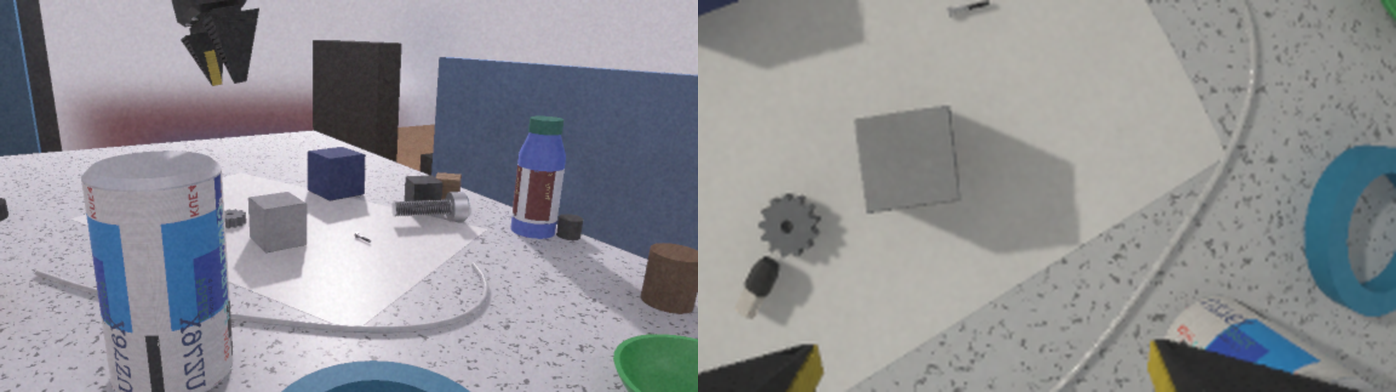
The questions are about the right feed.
to get to the cube at x=908, y=159, which way does the gripper go and how far on each axis
(Unit: centimeters) Return JSON. Use signs: + is right and up and forward.
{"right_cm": -3.7, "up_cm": 2.6, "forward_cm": 10.8}
Going 6 cm along the direction the fingers point: short of the gear still? Return JSON.
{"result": true}
What distance along the pointing axis separates the jaws from the roll of tape (centimeters)? Return JSON.
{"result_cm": 14.5}
The gripper tips — how far from the plug (centimeters)? Return JSON.
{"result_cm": 17.2}
Is the gripper pointing at the gear tightly enough, meaning within 4 cm? Return JSON.
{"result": false}
